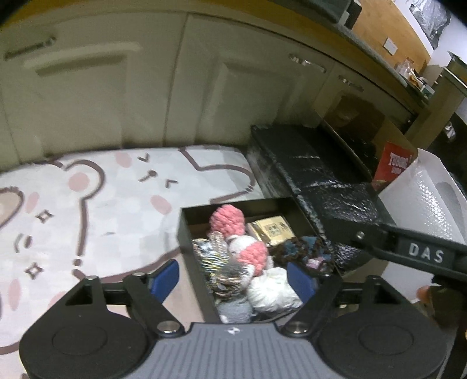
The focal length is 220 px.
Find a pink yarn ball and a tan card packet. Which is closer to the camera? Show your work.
Pink yarn ball: pixel (228, 219), depth: about 29.9 cm
Tan card packet: pixel (271, 230), depth: about 36.0 cm
Depths: 29.9 < 36.0
Closer to the camera: pink yarn ball
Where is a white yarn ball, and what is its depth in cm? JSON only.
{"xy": [273, 289], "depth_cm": 23.9}
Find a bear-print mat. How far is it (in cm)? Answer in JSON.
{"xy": [88, 198], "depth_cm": 31.6}
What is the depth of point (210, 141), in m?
0.486
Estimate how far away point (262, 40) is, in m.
0.307
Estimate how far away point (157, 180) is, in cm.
38.8
